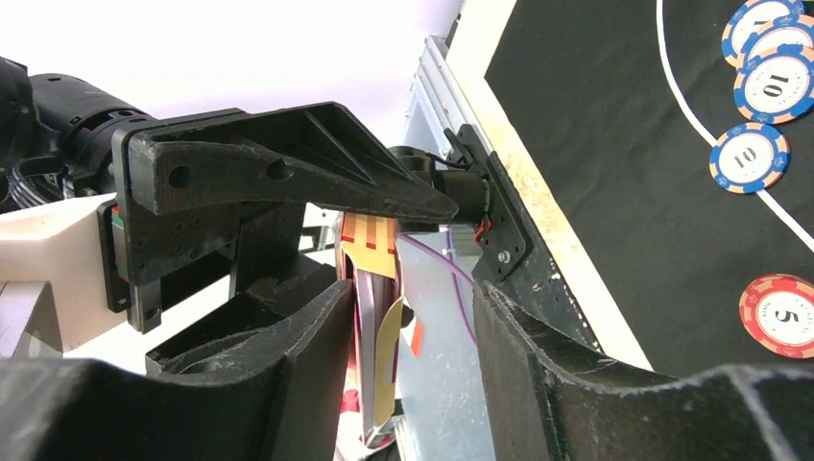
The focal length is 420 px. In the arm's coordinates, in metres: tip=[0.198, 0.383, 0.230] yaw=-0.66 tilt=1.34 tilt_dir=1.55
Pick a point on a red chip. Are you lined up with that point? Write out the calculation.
Red chip: at (778, 297)
Going straight down, the gripper lands at: (409, 309)
Offset right in the picture ≈ 0.009 m
Offset up in the picture ≈ 0.000 m
Picture right, in the arm's axes = (cos(yaw), sin(yaw)) = (cos(-0.66), sin(-0.66)) = (0.790, -0.613)
Picture up, in the arm's axes = (-sin(yaw), cos(yaw)) = (0.613, 0.790)
Move = offset right × picture right + offset up × picture up = 0.009 × (0.790, -0.613) + 0.000 × (0.613, 0.790) = (0.007, -0.006) m
New position = tip + move = (0.198, 0.383) + (0.007, -0.006) = (0.205, 0.377) m
Distance to move = √(0.007² + (-0.006)²) = 0.009 m
Lined up (within 0.02 m)? 0.009 < 0.02, so yes
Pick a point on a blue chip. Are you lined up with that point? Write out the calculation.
Blue chip: at (736, 33)
Going straight down, the gripper lands at: (409, 309)
Offset right in the picture ≈ -0.002 m
Offset up in the picture ≈ 0.151 m
Picture right, in the arm's axes = (cos(yaw), sin(yaw)) = (cos(-0.66), sin(-0.66)) = (0.790, -0.613)
Picture up, in the arm's axes = (-sin(yaw), cos(yaw)) = (0.613, 0.790)
Move = offset right × picture right + offset up × picture up = -0.002 × (0.790, -0.613) + 0.151 × (0.613, 0.790) = (0.091, 0.121) m
New position = tip + move = (0.198, 0.383) + (0.091, 0.121) = (0.289, 0.504) m
Distance to move = √(0.091² + 0.121²) = 0.151 m
Lined up (within 0.02 m)? 0.151 ≥ 0.02, so no
